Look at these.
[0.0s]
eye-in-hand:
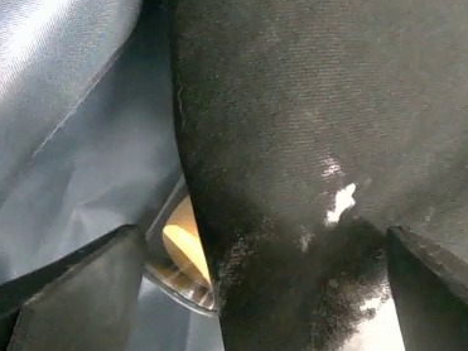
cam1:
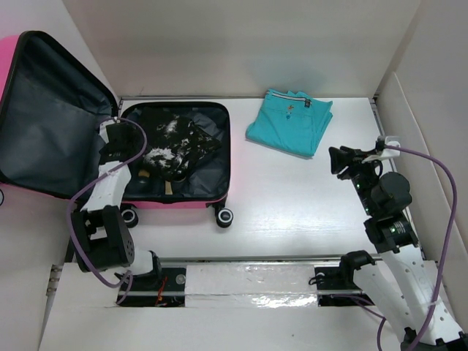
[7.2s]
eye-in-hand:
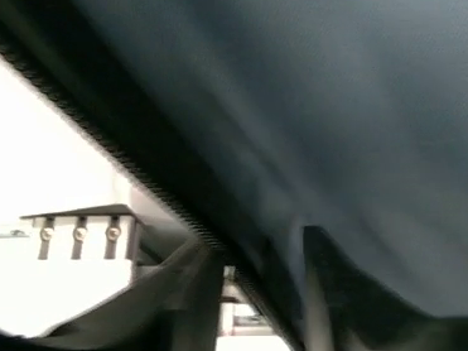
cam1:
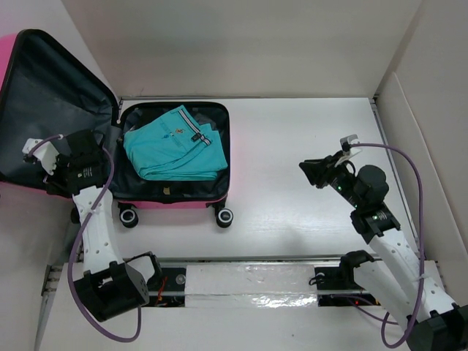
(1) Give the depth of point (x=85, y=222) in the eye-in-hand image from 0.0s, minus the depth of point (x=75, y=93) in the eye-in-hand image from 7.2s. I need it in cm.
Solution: 12.6cm.
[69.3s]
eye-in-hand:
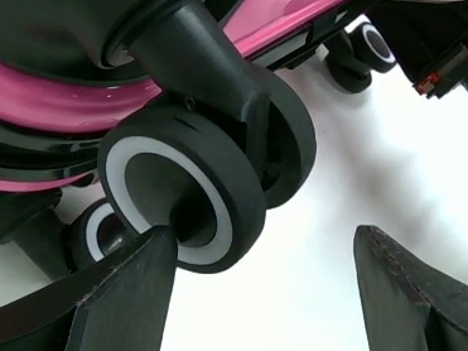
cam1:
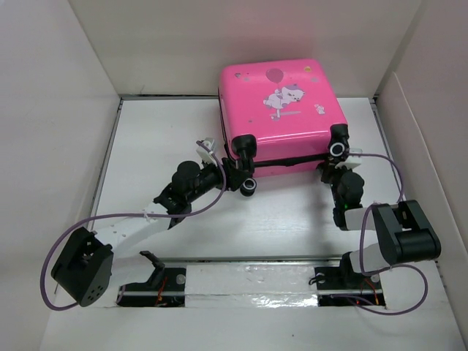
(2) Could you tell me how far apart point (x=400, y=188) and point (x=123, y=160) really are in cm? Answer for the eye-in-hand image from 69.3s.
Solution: 36.8cm.
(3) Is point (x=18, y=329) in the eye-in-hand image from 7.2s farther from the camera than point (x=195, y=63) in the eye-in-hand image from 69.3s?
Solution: Yes.
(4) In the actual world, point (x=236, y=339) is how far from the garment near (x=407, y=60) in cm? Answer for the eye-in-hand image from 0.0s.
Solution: 9.8cm.
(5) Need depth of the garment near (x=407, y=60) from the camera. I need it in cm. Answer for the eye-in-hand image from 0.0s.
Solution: 14.7cm.
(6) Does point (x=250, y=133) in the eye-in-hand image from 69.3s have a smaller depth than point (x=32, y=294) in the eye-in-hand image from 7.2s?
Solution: Yes.
